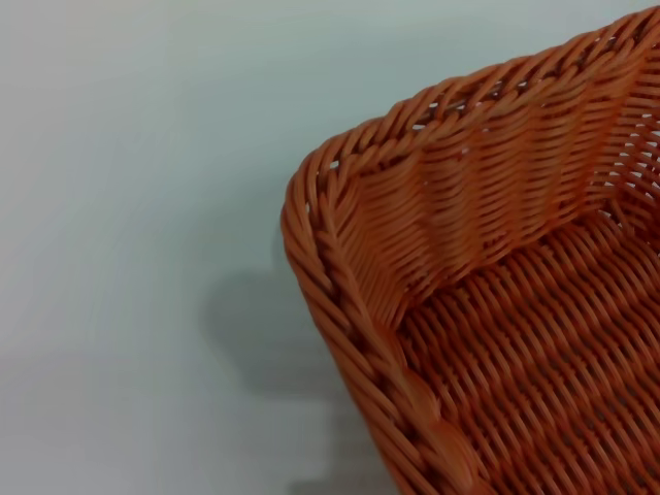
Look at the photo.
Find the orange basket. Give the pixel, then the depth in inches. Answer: (495, 310), 11.3 inches
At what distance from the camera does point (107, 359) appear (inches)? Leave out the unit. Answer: 10.4
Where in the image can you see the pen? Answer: Not in frame
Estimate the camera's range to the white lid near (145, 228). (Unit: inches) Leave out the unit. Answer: No white lid in this image
